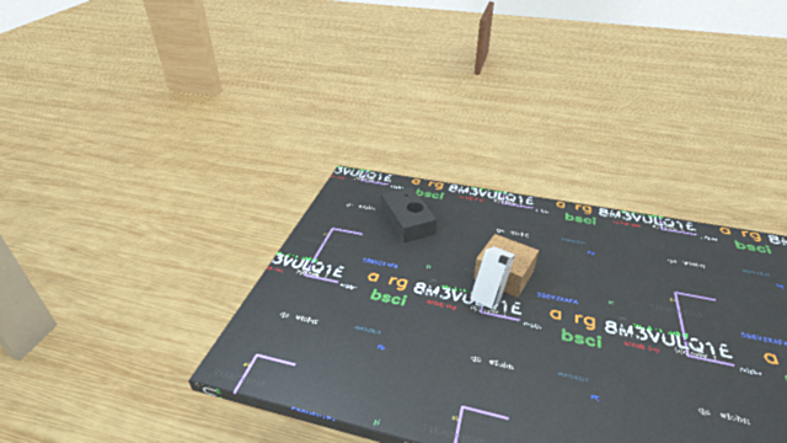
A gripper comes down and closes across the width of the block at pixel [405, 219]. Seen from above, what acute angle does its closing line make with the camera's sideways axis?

22 deg

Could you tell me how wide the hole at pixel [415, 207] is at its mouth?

37 mm

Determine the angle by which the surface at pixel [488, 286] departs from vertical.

29 deg

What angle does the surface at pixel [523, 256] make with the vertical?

90 deg

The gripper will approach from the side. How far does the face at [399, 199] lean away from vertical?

89 deg

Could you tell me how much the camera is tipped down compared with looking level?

39 deg

